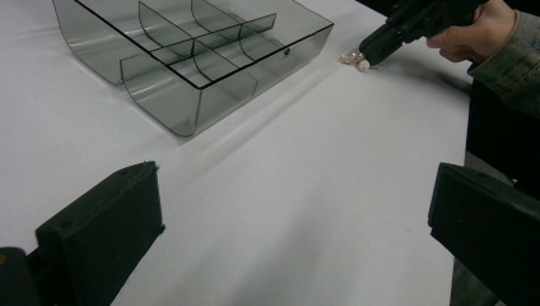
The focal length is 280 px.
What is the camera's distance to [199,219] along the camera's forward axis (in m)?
0.140

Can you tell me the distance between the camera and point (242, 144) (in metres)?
0.184

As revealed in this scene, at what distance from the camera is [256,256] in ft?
0.448

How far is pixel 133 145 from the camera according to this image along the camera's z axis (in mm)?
158

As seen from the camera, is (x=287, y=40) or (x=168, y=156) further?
(x=287, y=40)

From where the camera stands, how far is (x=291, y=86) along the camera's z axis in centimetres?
25.0

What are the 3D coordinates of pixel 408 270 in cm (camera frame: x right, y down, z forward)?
(8.0, 6.8, 15.7)

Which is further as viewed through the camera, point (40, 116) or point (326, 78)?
point (326, 78)

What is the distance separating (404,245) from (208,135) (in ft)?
0.462

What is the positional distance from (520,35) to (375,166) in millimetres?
252

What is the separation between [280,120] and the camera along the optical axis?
8.37 inches

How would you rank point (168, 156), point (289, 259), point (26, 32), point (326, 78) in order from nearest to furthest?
point (289, 259), point (168, 156), point (26, 32), point (326, 78)

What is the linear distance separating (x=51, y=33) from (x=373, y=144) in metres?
0.261

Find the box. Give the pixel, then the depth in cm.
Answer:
(191, 58), 21.4 cm

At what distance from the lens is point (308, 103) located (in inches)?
9.42

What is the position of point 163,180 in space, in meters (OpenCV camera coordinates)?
(-0.057, 0.015, 0.149)

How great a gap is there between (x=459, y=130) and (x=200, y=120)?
0.278 m

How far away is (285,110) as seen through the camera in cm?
22.4
